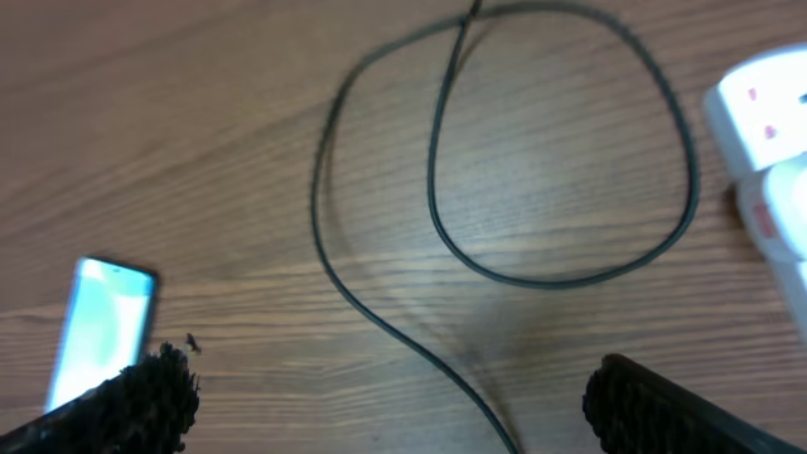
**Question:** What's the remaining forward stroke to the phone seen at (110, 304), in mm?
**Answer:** 195 mm

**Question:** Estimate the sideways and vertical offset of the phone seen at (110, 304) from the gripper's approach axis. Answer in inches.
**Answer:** left by 9.2 in, down by 4.8 in

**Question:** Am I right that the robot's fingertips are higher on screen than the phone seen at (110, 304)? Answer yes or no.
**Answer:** no

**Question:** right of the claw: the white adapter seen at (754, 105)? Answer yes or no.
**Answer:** yes

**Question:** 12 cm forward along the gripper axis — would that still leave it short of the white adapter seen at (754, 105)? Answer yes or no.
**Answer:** yes

